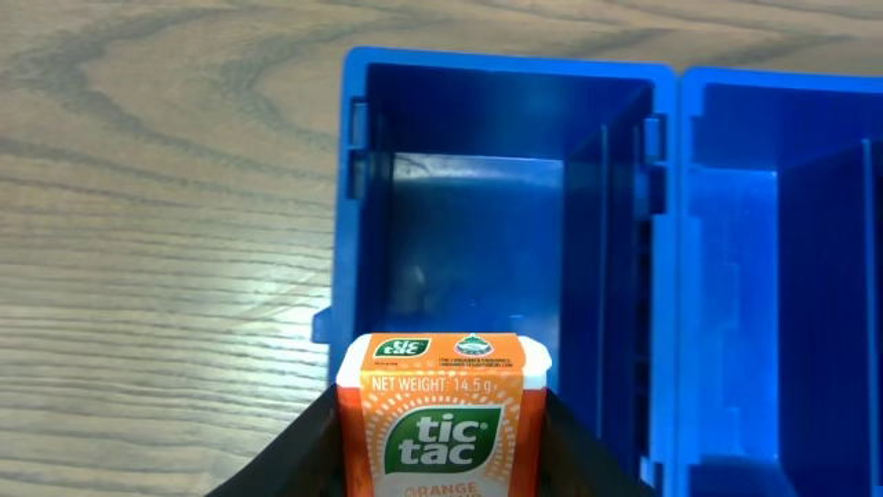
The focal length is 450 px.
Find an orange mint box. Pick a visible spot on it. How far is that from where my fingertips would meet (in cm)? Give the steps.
Where the fingertips would meet: at (432, 415), depth ≈ 9.6 cm
Orange mint box: at (439, 391), depth ≈ 7.5 cm
Forward = object depth − fingertip depth = 7.5 − 9.6 = -2.1 cm
Right of the fingertips ≈ 0.1 cm
Down from the fingertips ≈ -1.2 cm
Straight-line distance = √(forward² + right² + down²) = √((-2.1)² + 0.1² + (-1.2)²) = 2.4 cm
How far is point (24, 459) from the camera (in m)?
0.197
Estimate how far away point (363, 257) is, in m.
0.133
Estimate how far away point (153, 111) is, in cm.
20.9
